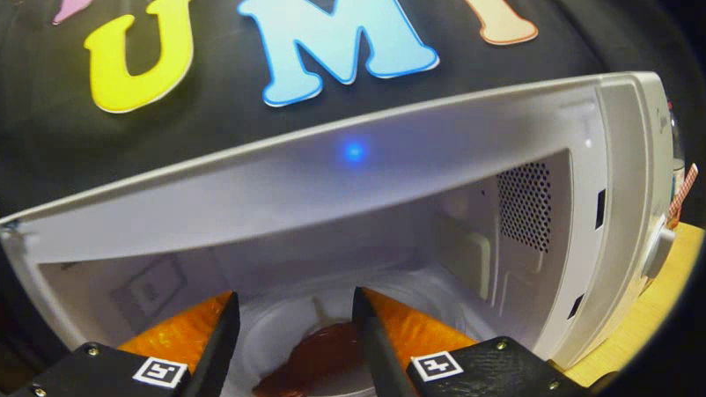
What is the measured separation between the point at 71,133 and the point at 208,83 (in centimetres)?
34.7

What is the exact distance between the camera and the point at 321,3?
0.444 metres

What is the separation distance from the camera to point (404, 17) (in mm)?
457

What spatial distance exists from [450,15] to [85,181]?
853mm

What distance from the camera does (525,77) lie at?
44.9 centimetres

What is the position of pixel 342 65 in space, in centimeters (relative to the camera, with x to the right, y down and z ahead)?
(-0.9, -26.9, 46.4)

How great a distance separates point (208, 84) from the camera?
0.436 meters

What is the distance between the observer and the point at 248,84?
449mm

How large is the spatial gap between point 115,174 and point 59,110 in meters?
0.264

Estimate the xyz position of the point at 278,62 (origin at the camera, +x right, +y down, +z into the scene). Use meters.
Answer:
(-0.124, -0.281, 0.451)

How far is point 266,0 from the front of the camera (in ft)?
1.409

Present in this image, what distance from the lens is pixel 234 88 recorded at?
44.6 centimetres

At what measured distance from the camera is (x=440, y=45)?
464 millimetres

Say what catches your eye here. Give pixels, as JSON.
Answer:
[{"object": "light wooden table", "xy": [656, 310]}, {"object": "round glass turntable", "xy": [287, 345]}, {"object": "knob", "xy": [658, 253]}, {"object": "white microwave", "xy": [621, 203]}, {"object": "vent grille", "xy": [525, 203]}]

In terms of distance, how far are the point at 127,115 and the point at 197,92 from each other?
6.33 inches
